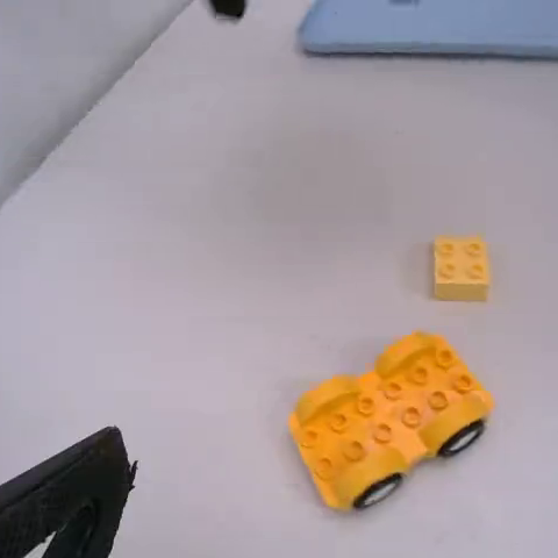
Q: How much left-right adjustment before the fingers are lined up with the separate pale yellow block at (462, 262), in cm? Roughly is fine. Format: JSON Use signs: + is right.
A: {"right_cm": 7}
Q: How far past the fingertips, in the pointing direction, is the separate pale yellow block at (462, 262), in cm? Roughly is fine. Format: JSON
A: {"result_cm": 18}
